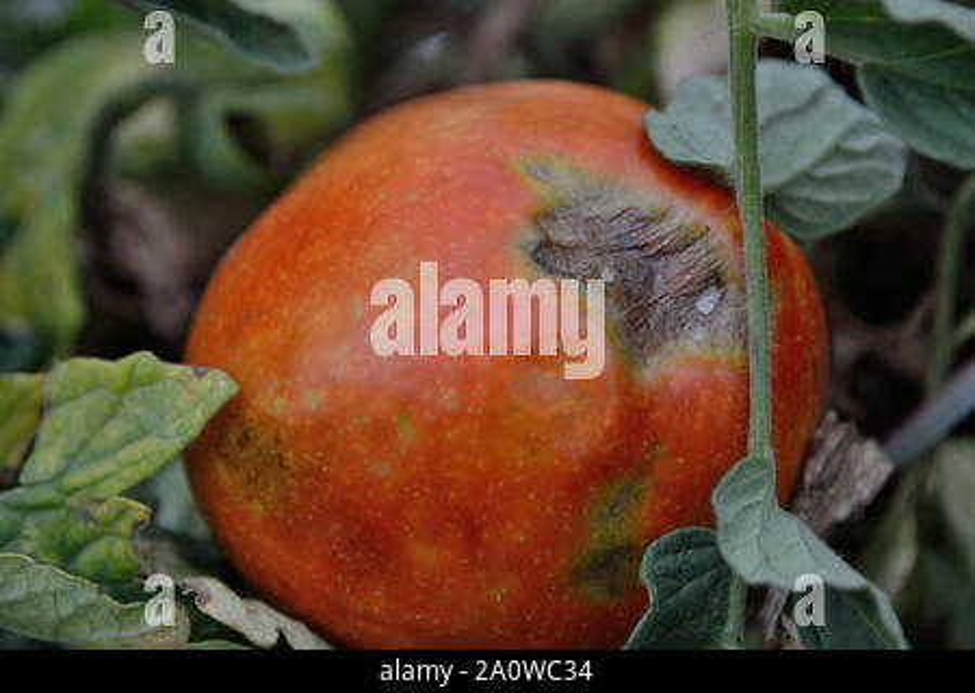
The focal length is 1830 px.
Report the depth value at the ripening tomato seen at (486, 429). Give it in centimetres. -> 19.0
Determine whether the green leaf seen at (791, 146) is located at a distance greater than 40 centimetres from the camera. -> no
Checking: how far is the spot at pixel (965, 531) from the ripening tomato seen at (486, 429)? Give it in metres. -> 0.080
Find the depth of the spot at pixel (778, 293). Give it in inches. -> 7.9
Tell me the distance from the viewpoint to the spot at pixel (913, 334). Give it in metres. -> 0.263
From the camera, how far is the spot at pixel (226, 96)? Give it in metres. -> 0.272
